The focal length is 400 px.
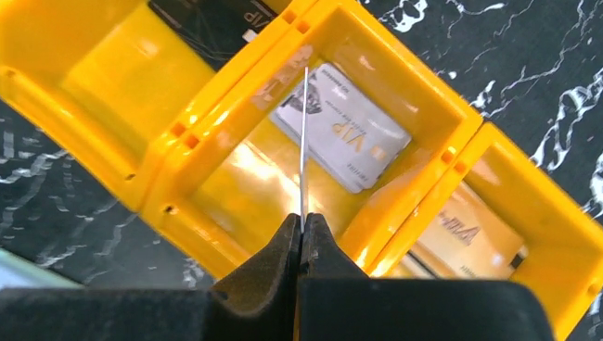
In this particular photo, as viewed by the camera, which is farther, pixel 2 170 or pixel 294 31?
pixel 2 170

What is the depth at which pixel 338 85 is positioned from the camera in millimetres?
298

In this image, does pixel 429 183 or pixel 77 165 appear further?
pixel 77 165

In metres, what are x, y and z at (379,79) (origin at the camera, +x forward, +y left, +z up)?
(0.263, -0.052, 0.060)

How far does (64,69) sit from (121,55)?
38 mm

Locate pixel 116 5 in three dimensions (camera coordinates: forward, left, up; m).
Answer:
(0.278, 0.125, 0.112)

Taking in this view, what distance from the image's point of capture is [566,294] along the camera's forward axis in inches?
9.22

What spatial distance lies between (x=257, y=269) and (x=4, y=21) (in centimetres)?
21.8

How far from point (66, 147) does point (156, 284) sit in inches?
4.18

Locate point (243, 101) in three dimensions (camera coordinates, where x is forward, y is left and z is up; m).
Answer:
(0.223, 0.031, 0.038)

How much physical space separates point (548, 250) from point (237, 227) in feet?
0.720

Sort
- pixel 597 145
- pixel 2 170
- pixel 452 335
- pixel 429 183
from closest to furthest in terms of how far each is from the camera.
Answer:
pixel 452 335 < pixel 429 183 < pixel 2 170 < pixel 597 145

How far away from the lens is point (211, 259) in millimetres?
247

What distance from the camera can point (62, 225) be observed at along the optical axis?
0.919 feet

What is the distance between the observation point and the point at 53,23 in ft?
0.804

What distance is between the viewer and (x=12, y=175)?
28.1 cm

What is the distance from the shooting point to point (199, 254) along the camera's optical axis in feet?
0.816

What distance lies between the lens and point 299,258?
0.100 meters

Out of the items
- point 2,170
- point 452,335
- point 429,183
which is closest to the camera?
point 452,335

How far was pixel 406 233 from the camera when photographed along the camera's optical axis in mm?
218

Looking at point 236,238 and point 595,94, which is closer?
point 236,238

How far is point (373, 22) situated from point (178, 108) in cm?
14.9

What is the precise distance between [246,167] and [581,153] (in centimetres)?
27.4
